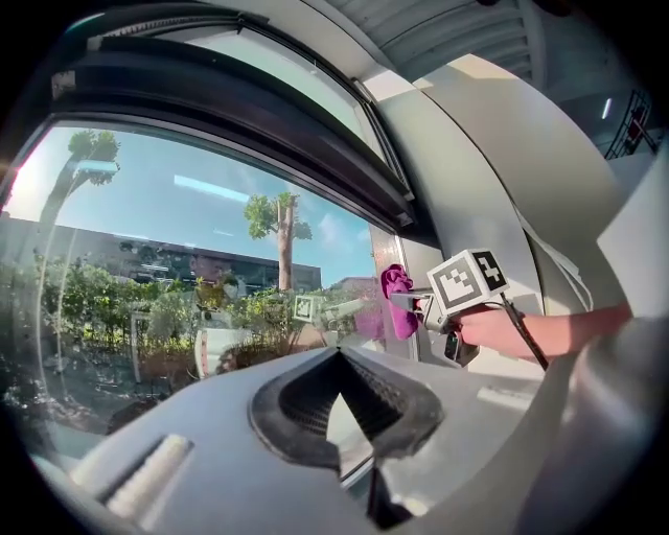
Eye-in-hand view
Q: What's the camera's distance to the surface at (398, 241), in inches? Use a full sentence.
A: The camera sees the surface at (398, 241) at a depth of 20.3 inches.
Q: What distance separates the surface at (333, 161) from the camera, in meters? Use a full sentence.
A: From where the picture was taken, the surface at (333, 161) is about 0.271 meters away.
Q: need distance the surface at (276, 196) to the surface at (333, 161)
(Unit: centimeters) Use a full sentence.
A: The estimated distance from the surface at (333, 161) to the surface at (276, 196) is 13.0 centimeters.
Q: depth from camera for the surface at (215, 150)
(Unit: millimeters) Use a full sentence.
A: From where the picture was taken, the surface at (215, 150) is about 175 millimeters away.
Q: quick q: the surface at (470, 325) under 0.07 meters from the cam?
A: Nope.
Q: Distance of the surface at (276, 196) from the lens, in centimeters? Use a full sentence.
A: From the lens, the surface at (276, 196) is about 26.7 centimeters away.
